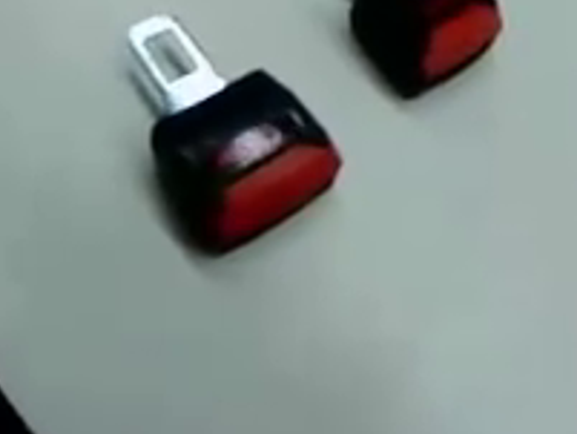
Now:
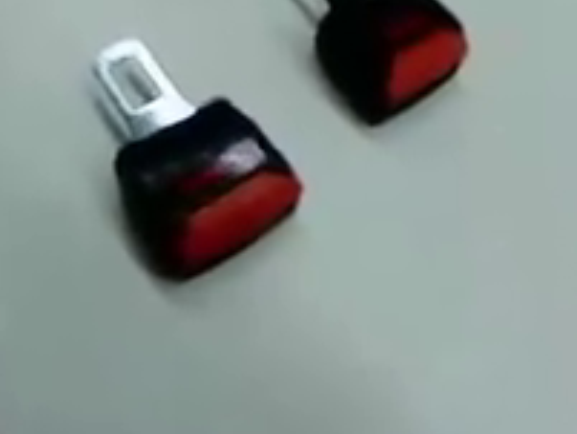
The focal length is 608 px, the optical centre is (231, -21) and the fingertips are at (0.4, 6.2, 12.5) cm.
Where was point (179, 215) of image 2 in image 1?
[216, 189]
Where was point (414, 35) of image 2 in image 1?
[449, 11]
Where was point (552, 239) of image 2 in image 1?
out of view
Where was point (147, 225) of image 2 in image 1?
[183, 199]
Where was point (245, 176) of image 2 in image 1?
[283, 149]
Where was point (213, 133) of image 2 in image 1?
[251, 105]
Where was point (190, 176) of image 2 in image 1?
[228, 150]
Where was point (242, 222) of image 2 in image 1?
[280, 196]
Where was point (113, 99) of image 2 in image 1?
[148, 72]
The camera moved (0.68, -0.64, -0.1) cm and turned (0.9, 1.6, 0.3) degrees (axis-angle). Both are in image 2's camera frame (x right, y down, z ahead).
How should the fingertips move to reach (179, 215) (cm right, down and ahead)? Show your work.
Match in image 1: (216, 189)
Lens distortion: too large to triangulate
Depth ~ 17.5 cm
Right of the camera ~ -1.6 cm
Down from the camera ~ 7.2 cm
From the fingertips = (right, down, depth) - fingertips = (-1.6, 7.2, 17.5) - (0.4, 6.2, 12.5) = (-2.0, 1.0, 5.0) cm
Would closing now pinch that exact spot? no
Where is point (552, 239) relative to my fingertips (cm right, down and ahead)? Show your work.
Match in image 1: out of view, so can't triangulate
Depth ~ 19.8 cm
Right of the camera ~ 12.6 cm
Down from the camera ~ 10.2 cm
From the fingertips = (right, down, depth) - fingertips = (12.6, 10.2, 19.8) - (0.4, 6.2, 12.5) = (12.2, 4.0, 7.3) cm
Would closing now pinch that exact spot? no
